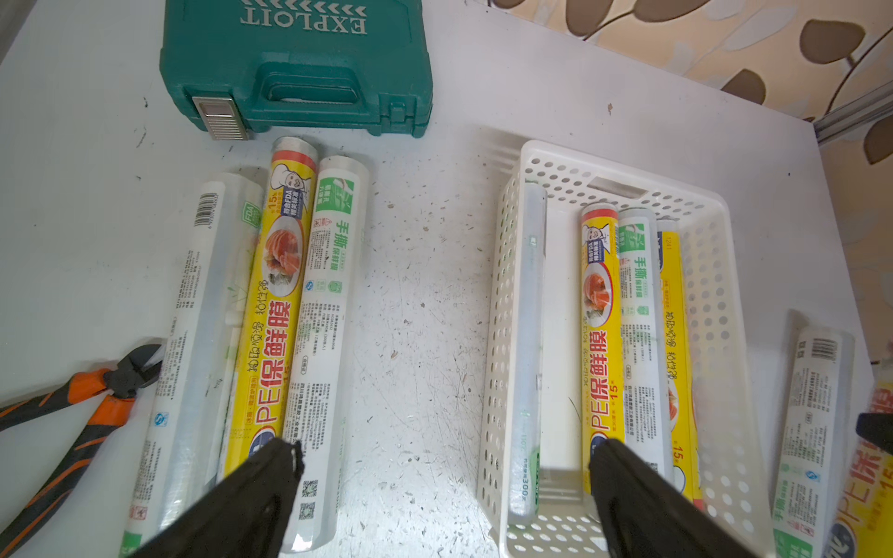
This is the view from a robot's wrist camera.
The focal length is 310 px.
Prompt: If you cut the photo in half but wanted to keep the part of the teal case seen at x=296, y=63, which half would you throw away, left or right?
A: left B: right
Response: B

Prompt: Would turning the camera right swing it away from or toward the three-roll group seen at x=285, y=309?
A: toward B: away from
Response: B

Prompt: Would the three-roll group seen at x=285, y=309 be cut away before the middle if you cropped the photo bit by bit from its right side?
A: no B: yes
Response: A

